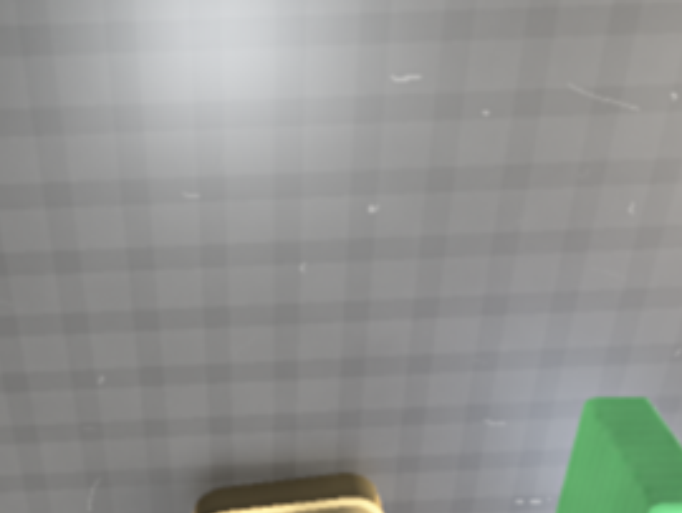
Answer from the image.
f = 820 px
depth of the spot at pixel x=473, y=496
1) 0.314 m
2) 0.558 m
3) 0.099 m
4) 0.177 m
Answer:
1
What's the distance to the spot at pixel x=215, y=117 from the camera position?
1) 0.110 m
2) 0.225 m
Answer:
2
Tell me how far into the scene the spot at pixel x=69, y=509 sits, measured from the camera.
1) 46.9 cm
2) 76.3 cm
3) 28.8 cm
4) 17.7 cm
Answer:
3
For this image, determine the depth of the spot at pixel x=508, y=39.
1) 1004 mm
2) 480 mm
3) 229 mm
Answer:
3
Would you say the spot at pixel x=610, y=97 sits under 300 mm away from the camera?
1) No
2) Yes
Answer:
2
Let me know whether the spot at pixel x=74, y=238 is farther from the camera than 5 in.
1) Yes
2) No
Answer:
1
